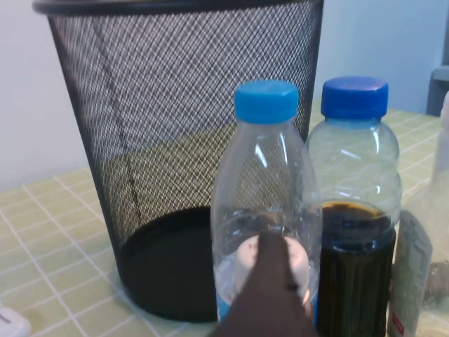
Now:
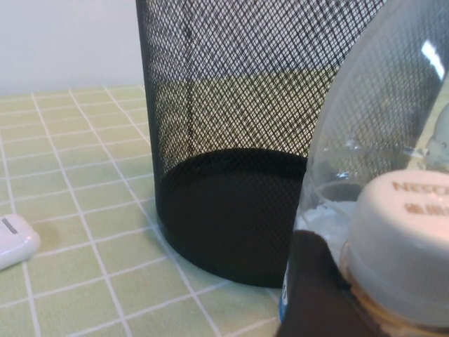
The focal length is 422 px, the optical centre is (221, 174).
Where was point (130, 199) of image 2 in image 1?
[97, 273]
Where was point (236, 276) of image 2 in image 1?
[192, 318]
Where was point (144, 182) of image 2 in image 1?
[105, 256]
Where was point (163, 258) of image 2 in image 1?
[133, 316]
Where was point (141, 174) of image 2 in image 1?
[101, 249]
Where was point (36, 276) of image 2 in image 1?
out of view
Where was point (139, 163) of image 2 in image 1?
[98, 241]
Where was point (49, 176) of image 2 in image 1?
[23, 269]
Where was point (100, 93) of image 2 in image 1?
[51, 182]
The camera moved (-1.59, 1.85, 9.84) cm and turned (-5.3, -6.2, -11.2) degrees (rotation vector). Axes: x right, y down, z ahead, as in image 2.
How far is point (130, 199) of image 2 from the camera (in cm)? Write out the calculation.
Match in image 1: (97, 273)
Lens distortion: small
Without the rotation = (97, 273) rotated by (5.3, 6.2, 11.2) degrees = (134, 210)
Shift in y = 210 - 199 = 11 px
Pixels from centre = 210 - 174 = 36 px
Depth = (focal length * move down - pixels from centre * move ahead) / shift = (422 * 1.85 - 36 * 9.84) / 11 = (780.7 - 354.24) / 11 = 426.46 / 11 = 38.8 cm
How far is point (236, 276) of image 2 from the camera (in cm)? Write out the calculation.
Match in image 1: (192, 318)
Lens distortion: small
Without the rotation = (192, 318) rotated by (5.3, 6.2, 11.2) degrees = (215, 272)
Shift in x = 215 - 236 = -21 px
Pixels from centre = 215 - 221 = -6 px
Depth = (focal length * move right - pixels from centre * move ahead) / shift = (422 * (-1.59) - (-6) * 9.84) / (-21) = (-670.98 - (-59.04)) / (-21) = -611.94 / (-21) = 29.1 cm
